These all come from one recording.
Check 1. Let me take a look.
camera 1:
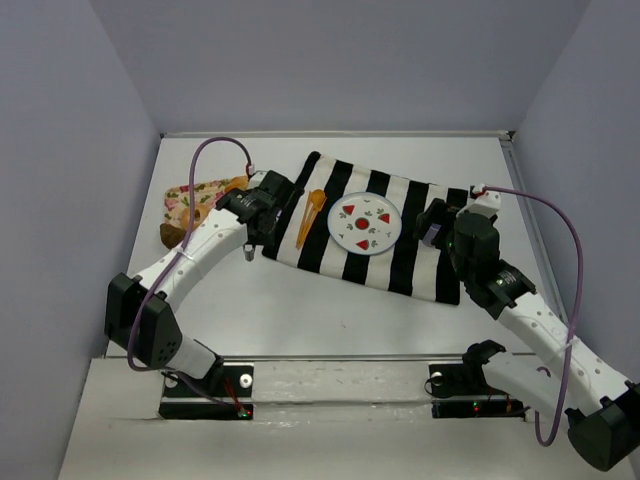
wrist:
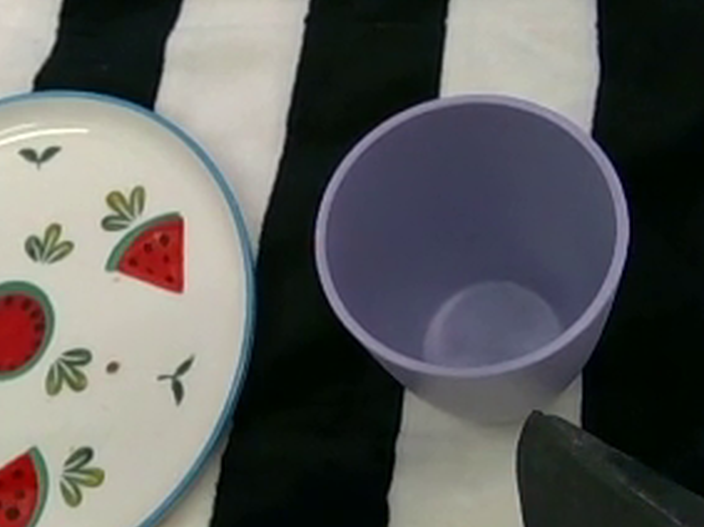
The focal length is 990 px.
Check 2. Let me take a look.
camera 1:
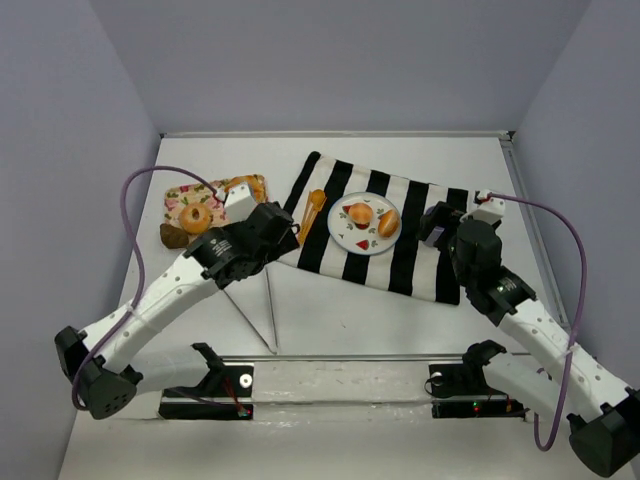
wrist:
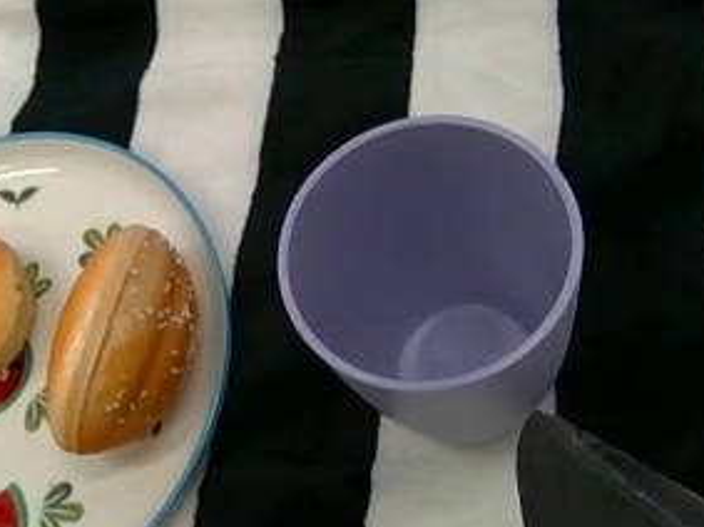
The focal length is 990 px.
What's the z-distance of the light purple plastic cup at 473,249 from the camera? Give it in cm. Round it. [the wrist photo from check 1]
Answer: Maybe 33cm.
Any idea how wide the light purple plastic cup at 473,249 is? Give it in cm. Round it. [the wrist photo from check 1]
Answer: Roughly 8cm.
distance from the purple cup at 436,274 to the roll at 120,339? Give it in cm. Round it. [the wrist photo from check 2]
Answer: The distance is about 11cm.
